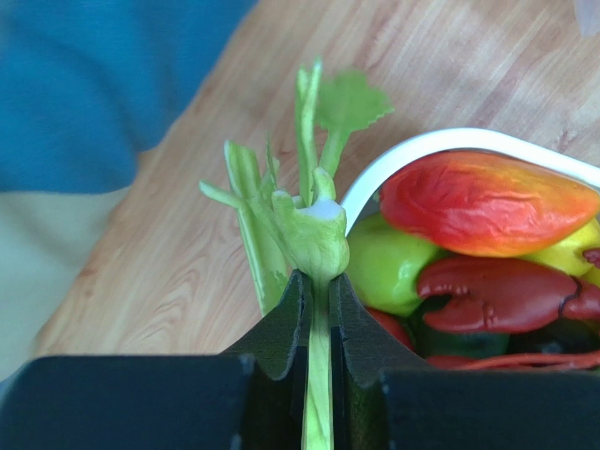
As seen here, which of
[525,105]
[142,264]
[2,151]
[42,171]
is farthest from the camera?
[142,264]

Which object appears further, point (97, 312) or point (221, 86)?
point (97, 312)

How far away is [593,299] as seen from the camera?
205 millimetres

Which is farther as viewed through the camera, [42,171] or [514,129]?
[514,129]

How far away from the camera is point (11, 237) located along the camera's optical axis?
0.211 m

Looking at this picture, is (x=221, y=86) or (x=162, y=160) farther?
(x=162, y=160)

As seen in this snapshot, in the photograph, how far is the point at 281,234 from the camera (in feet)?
0.480

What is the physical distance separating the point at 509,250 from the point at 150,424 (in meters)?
0.224

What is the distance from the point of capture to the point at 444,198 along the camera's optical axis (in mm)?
211

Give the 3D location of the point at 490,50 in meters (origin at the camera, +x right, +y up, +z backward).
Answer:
(0.133, 0.122, -0.275)

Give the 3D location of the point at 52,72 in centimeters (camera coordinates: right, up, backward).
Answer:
(-10.3, 6.4, -17.5)

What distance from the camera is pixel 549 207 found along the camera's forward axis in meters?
0.201

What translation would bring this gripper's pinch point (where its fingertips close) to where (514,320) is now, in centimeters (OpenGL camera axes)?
(10.7, -3.1, -6.1)

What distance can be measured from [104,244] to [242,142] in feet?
0.477

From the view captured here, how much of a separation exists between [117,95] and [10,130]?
47 mm

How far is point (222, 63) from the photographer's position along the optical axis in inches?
11.41

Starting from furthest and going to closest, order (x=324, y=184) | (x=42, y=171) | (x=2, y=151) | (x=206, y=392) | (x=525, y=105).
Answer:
1. (x=525, y=105)
2. (x=42, y=171)
3. (x=2, y=151)
4. (x=324, y=184)
5. (x=206, y=392)

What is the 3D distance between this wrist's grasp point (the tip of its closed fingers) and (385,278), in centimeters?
11.7

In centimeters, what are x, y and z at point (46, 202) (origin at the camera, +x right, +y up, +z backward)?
(-13.1, 1.1, -21.6)

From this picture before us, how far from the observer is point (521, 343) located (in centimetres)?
22.0

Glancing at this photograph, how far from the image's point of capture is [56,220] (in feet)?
0.750

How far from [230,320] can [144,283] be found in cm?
8.0

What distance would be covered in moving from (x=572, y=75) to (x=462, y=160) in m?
0.146

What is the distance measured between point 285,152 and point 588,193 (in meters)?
0.197

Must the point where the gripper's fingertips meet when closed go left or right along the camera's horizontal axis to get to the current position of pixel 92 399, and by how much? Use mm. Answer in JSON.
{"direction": "left", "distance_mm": 24}

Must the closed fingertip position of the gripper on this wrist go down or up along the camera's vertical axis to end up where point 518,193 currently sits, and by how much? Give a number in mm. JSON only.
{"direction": "up", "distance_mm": 37}

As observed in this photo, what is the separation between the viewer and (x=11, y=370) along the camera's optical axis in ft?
1.040
